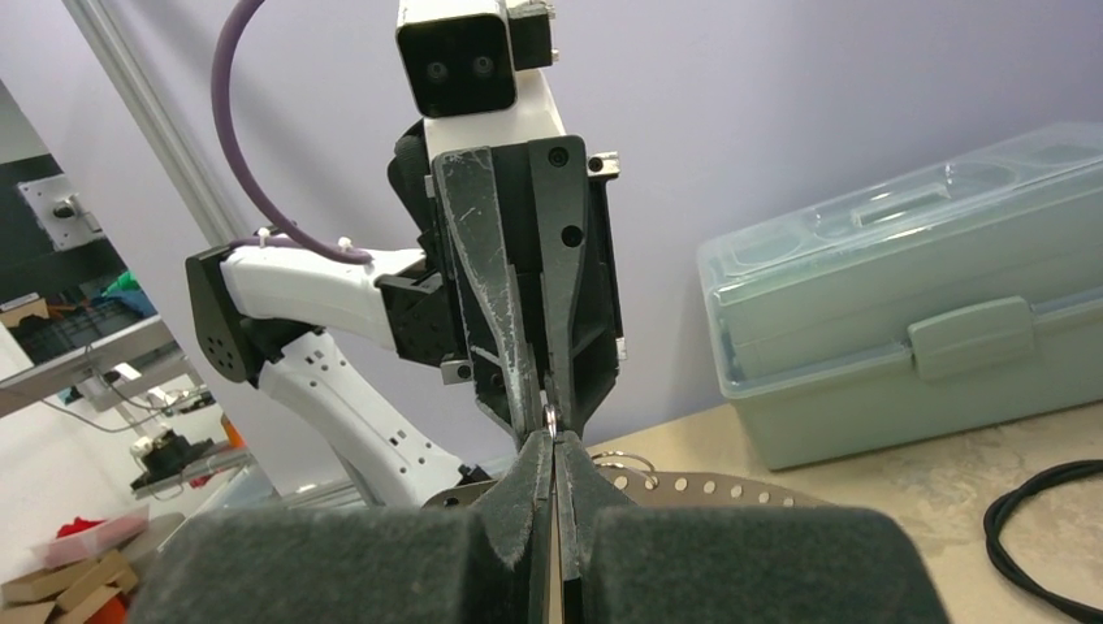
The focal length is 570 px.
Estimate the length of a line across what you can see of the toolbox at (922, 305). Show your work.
Real span ~ 26.0 cm
Opposite edges: (894, 180), (951, 431)
Apparent span = sqrt((951 - 894)**2 + (431 - 180)**2) = 257 px
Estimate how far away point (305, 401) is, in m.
0.494
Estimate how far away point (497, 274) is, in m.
0.196
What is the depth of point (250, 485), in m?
1.244
